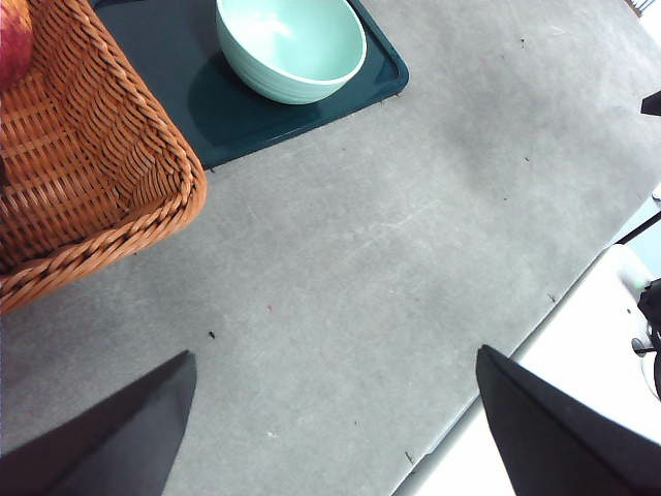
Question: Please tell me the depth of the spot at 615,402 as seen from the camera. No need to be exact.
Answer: Its depth is about 43 cm.

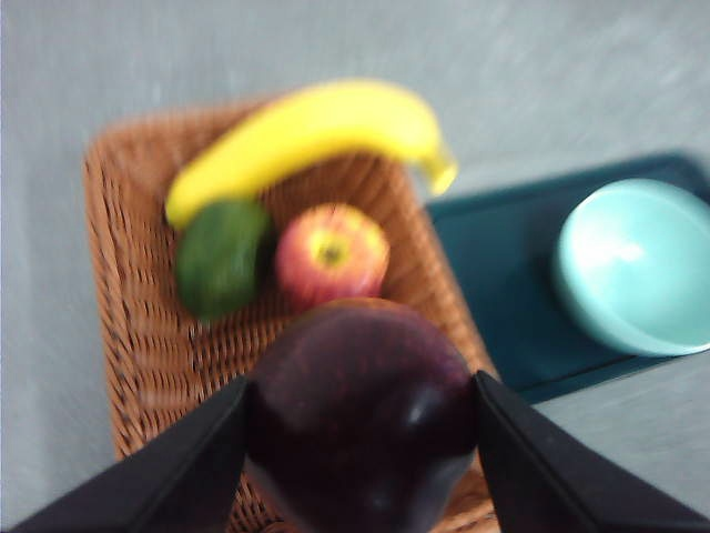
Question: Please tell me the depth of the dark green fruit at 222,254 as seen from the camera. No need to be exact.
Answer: Its depth is about 30 cm.

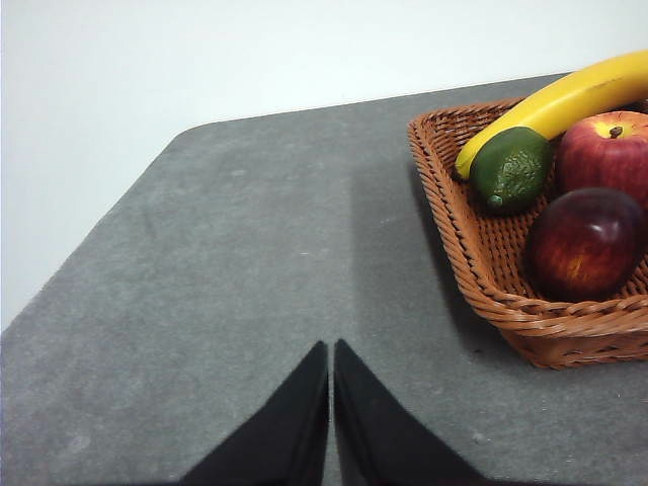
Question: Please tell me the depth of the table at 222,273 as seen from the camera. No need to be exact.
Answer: Its depth is about 37 cm.

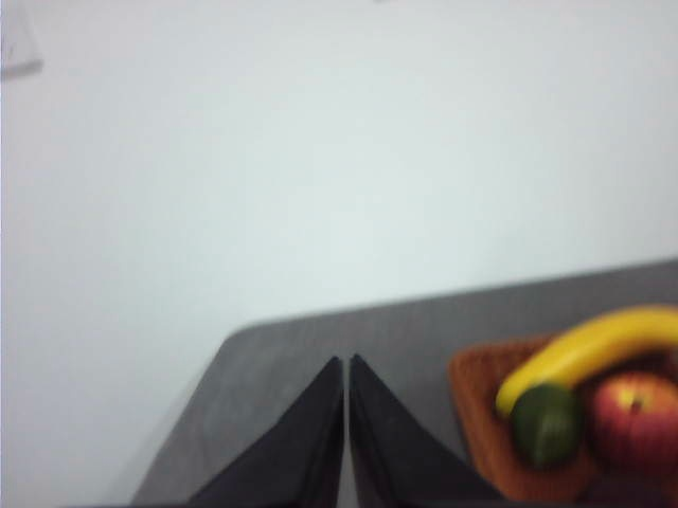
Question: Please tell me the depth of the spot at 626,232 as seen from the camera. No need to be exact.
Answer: Its depth is about 73 cm.

